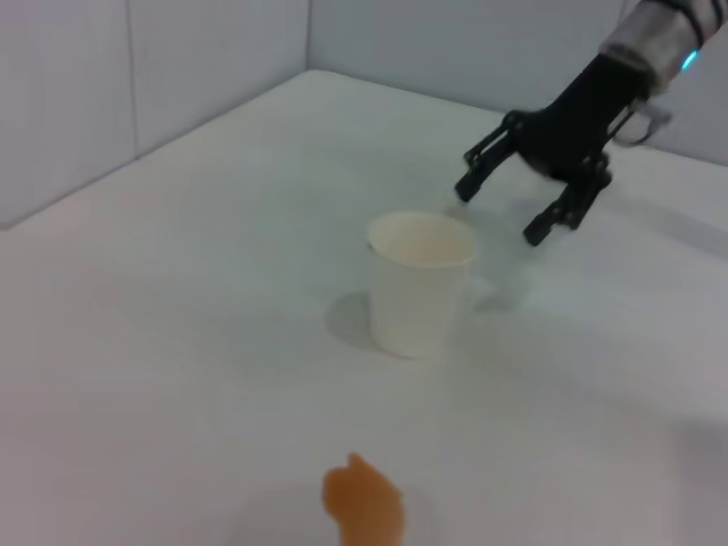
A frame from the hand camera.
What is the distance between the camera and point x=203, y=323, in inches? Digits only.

18.6

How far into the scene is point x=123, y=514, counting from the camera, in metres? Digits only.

0.342

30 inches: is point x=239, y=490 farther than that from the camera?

no

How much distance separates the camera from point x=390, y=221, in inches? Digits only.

18.5

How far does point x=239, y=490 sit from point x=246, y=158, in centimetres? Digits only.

41.1

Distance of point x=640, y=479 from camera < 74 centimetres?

yes

